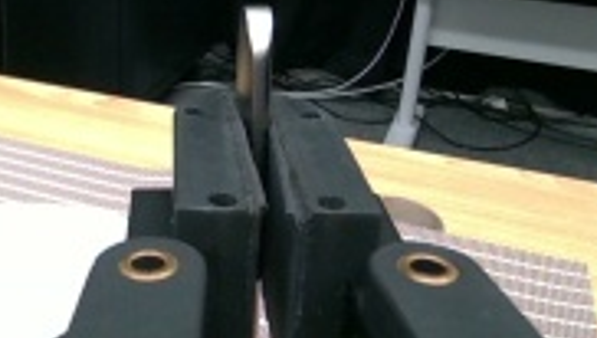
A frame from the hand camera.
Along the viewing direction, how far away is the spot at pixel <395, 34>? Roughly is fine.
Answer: 201 centimeters
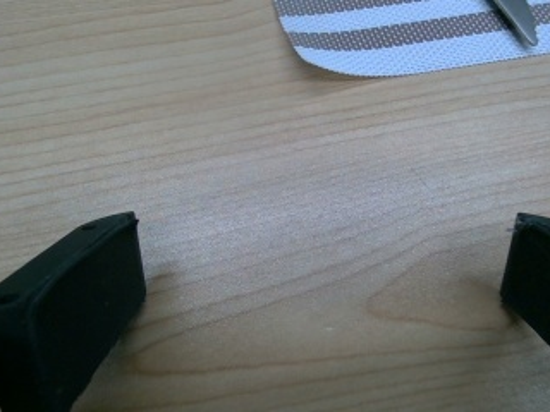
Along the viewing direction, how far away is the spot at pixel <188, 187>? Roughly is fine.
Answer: 11 centimeters
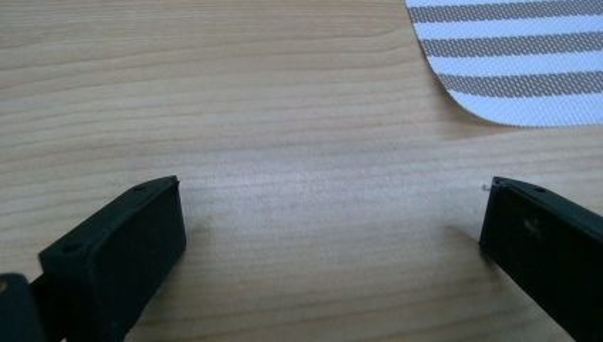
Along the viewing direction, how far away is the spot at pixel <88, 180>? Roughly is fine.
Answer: 10 centimeters
